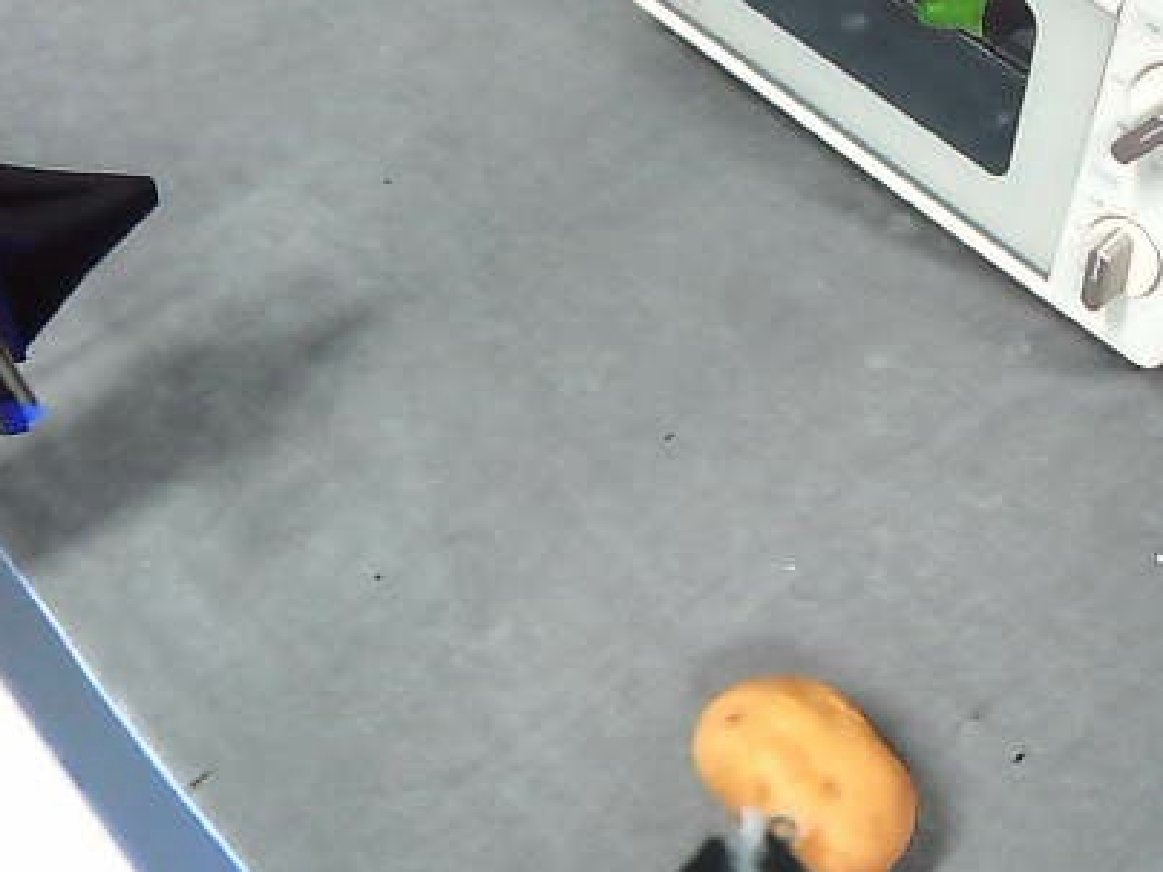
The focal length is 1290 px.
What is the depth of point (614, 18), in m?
0.717
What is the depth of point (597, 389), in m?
0.605
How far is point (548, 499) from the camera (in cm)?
57.8
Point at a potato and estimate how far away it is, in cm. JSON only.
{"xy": [810, 778], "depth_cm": 46.4}
